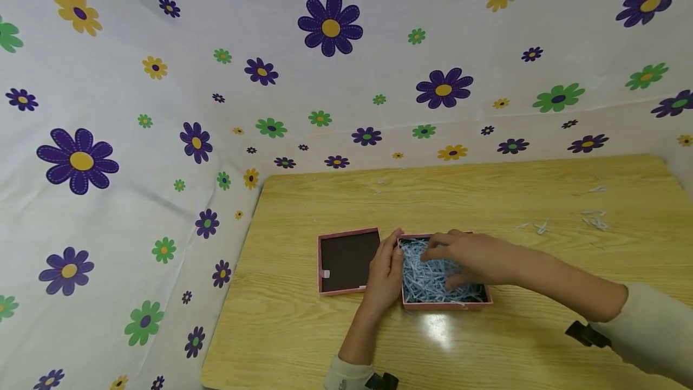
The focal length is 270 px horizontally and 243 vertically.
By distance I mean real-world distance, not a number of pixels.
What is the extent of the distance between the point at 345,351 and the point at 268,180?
1.908 ft

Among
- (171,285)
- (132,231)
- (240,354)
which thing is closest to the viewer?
(132,231)

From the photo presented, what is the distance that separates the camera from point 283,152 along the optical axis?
738 millimetres

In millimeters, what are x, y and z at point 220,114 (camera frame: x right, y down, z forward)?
(-283, -204, 605)

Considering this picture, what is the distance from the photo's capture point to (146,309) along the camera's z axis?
443mm

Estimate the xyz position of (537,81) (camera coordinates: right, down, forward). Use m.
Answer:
(0.336, -0.220, 0.465)

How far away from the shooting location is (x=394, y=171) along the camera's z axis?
2.420ft

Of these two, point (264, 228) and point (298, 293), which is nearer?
point (298, 293)

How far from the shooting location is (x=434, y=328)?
511 millimetres

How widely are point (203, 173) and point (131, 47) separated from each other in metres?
0.271

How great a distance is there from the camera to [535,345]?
472 millimetres

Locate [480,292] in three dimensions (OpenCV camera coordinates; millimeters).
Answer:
(245, 196, 483)

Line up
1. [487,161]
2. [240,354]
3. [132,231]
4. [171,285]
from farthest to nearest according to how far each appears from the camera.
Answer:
[487,161]
[240,354]
[171,285]
[132,231]

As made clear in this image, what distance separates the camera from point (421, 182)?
706mm

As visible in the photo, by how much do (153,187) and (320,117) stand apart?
0.360 meters

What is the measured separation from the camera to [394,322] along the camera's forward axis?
533 mm

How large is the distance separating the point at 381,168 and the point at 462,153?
0.209 metres

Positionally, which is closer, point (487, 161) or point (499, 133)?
point (499, 133)

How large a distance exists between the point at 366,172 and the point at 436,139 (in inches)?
8.42

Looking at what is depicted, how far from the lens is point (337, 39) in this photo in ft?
1.399

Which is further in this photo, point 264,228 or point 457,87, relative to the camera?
point 264,228

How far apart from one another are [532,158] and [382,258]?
466mm

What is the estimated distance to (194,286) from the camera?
0.561 m
